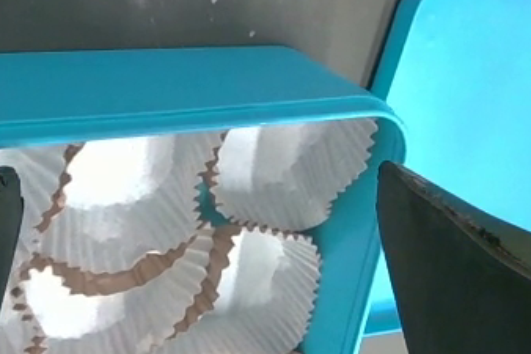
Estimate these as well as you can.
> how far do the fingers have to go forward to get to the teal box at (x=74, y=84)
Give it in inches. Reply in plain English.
Around 1.3 in forward.
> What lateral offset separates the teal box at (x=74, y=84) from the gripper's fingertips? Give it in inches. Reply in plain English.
1.4 in left, roughly.
